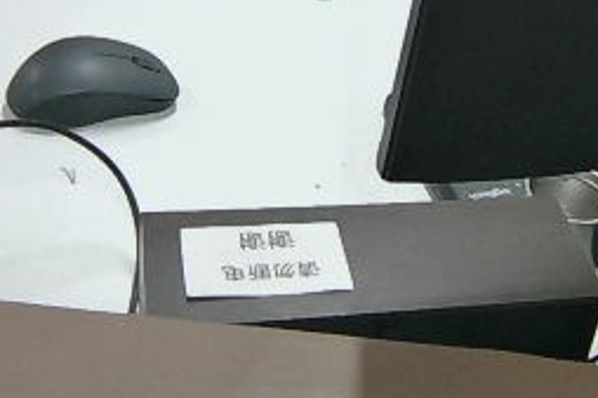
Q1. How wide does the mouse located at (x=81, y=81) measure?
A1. 6.0 cm.

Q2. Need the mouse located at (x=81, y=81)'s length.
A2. 10.3 cm.

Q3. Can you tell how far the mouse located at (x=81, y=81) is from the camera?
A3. 70.8 cm.

